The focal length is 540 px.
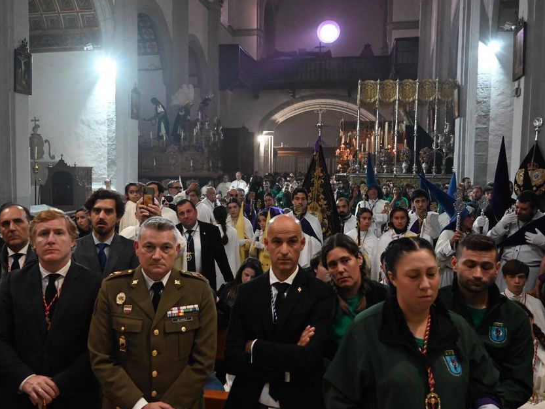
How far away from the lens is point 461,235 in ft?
15.0

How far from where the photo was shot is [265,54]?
32.3 m

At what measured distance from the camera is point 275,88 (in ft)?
95.7

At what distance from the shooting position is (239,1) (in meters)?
29.7

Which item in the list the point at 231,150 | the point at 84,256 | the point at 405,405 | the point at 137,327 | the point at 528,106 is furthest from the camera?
the point at 231,150

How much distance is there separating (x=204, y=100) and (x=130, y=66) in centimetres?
718

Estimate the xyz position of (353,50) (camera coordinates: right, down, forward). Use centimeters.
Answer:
(508, -973, 3427)

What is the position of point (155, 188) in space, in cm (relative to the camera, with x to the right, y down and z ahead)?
(-170, -23, 769)

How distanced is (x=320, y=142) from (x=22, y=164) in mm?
6571

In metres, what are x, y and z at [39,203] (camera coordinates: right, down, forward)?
(-6.67, -0.02, 14.98)

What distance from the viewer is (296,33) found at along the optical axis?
34.4 metres

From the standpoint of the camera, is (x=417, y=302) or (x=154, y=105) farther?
(x=154, y=105)

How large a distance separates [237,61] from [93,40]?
487 inches

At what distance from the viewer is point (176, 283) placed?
2.89 m

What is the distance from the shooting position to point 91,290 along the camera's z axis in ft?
9.87

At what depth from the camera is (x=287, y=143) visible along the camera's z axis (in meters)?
33.8

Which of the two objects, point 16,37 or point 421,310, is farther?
point 16,37

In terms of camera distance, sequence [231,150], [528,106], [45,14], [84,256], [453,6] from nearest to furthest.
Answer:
1. [84,256]
2. [528,106]
3. [45,14]
4. [453,6]
5. [231,150]

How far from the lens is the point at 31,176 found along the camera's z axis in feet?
53.4

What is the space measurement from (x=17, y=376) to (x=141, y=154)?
17532mm

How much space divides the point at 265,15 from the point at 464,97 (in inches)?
765

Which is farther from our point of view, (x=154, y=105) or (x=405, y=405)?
(x=154, y=105)

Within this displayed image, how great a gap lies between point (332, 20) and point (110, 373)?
34.2 m
